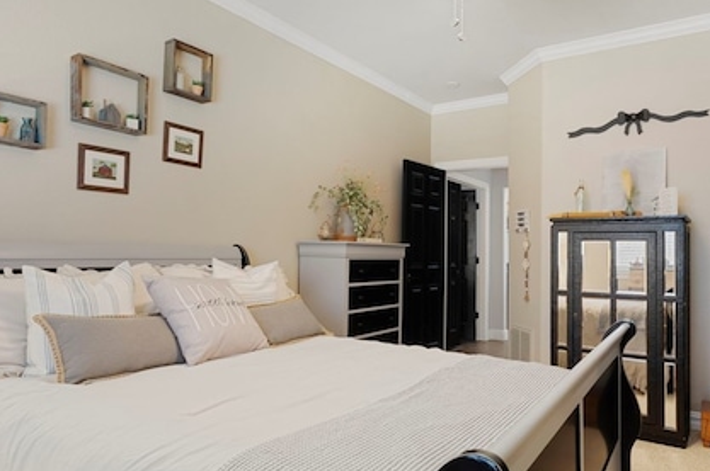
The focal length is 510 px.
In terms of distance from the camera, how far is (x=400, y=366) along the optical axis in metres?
2.04

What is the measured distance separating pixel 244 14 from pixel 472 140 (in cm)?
264

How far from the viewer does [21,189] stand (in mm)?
2443

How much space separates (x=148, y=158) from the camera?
2949mm

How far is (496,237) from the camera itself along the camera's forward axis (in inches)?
271

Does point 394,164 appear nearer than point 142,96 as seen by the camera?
No

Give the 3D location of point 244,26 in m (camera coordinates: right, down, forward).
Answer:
(-0.70, -1.35, 3.45)

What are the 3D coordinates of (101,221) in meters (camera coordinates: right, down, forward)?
(-1.28, -0.06, 2.73)

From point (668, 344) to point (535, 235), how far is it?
1318 millimetres

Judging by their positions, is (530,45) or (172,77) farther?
(530,45)

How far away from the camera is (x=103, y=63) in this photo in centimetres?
268

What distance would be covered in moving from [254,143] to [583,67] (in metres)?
2.51

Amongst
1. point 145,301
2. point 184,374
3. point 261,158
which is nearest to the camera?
point 184,374

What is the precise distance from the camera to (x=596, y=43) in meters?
3.73

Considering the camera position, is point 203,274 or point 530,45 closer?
point 203,274

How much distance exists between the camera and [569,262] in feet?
10.9

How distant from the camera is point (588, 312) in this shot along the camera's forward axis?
3257 mm

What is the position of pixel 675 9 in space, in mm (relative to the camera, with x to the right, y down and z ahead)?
(2095, -1477, 3250)

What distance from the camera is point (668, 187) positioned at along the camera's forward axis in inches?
134

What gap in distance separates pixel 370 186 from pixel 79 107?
8.05 ft

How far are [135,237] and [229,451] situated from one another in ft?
6.50

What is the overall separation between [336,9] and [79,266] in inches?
86.5

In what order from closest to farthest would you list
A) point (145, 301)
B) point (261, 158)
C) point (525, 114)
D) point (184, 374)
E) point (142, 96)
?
1. point (184, 374)
2. point (145, 301)
3. point (142, 96)
4. point (261, 158)
5. point (525, 114)
